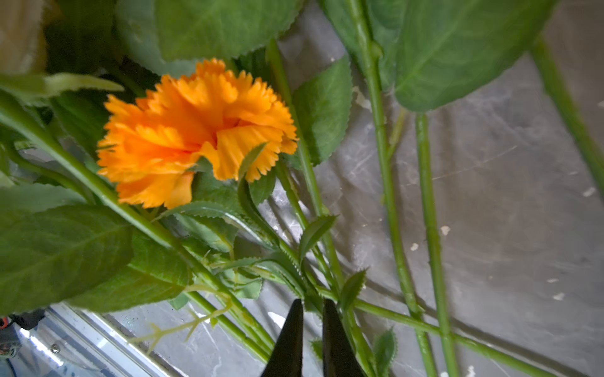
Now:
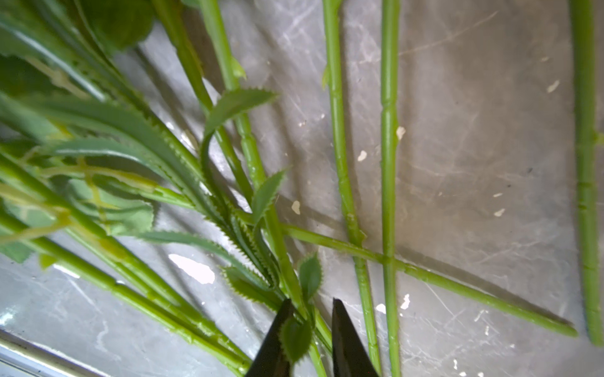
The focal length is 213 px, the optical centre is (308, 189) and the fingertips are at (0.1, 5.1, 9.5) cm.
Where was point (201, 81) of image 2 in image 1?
[297, 202]
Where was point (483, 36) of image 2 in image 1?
[509, 162]
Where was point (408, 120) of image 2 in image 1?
[452, 221]
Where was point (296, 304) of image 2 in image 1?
[365, 366]
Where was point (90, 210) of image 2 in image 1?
[230, 284]
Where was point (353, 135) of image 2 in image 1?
[406, 232]
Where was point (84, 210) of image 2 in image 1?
[226, 285]
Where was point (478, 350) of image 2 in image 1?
out of view
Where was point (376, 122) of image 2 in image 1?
[423, 223]
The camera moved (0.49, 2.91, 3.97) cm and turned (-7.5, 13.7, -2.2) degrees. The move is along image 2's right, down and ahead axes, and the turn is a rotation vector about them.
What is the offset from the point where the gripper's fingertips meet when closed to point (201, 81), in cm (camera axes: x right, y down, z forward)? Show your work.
In image 1: (297, 202)
Lens distortion: small
Without the rotation = (297, 202) rotated by (7.5, -13.7, 2.2) degrees = (244, 172)
Shift in y = 172 - 81 = 91 px
Pixels from centre = 172 - 189 = -17 px
Depth = (focal length * move down - pixels from centre * move ahead) / shift = (213 * 2.91 - (-17) * 3.97) / 91 = (619.83 - (-67.49)) / 91 = 687.32 / 91 = 7.6 cm
Right of the camera ≈ -3.8 cm
Down from the camera ≈ -3.6 cm
Offset = (right, down, depth) - fingertips = (-3.8, -3.6, 7.6) - (0.1, 5.1, 9.5) = (-3.9, -8.7, -1.9) cm
Between the fingers? no
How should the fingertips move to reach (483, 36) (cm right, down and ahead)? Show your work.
In image 1: (509, 162)
Lens distortion: small
Without the rotation = (509, 162) rotated by (7.5, -13.7, 2.2) degrees = (433, 146)
Shift in y = 146 - 36 = 110 px
Pixels from centre = 146 - 189 = -43 px
Depth = (focal length * move down - pixels from centre * move ahead) / shift = (213 * 2.91 - (-43) * 3.97) / 110 = (619.83 - (-170.71)) / 110 = 790.54 / 110 = 7.2 cm
Right of the camera ≈ 5.9 cm
Down from the camera ≈ -4.9 cm
Offset = (right, down, depth) - fingertips = (5.9, -4.9, 7.2) - (0.1, 5.1, 9.5) = (5.8, -10.0, -2.3) cm
Between the fingers? no
